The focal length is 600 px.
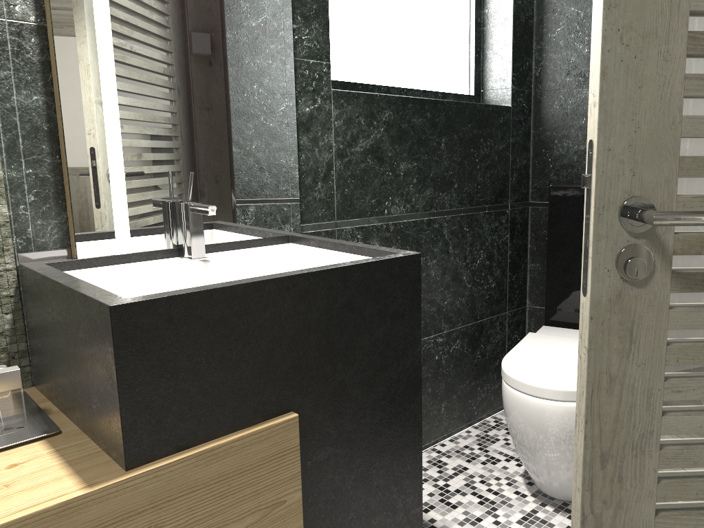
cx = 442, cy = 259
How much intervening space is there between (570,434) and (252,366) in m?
1.19

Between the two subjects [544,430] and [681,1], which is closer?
[681,1]

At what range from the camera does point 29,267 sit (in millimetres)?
1432

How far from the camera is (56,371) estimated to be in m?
1.38

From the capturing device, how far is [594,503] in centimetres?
110

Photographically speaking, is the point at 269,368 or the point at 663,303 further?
the point at 269,368

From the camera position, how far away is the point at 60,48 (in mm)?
1463

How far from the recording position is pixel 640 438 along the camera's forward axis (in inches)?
42.5

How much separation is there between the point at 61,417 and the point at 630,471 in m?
1.24

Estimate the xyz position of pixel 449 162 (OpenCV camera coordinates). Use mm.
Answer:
(32, -420, 2605)

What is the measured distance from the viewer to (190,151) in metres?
1.73

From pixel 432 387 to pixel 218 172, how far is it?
138 centimetres

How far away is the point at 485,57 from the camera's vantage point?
9.67 ft

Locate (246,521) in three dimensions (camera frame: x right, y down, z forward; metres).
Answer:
(-0.43, 0.57, 1.32)

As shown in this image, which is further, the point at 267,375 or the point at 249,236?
the point at 249,236

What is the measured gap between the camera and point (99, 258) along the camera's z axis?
1.58 meters

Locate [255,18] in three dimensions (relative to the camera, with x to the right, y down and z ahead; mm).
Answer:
(-566, -733, 1824)

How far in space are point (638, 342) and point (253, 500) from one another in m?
0.89

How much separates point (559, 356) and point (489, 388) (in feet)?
2.46

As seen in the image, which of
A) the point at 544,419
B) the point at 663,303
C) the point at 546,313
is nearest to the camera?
the point at 663,303

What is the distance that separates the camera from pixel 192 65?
1701mm

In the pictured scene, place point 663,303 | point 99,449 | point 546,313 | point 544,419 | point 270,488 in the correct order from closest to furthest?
point 663,303 < point 99,449 < point 270,488 < point 544,419 < point 546,313

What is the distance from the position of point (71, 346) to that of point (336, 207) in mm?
1067
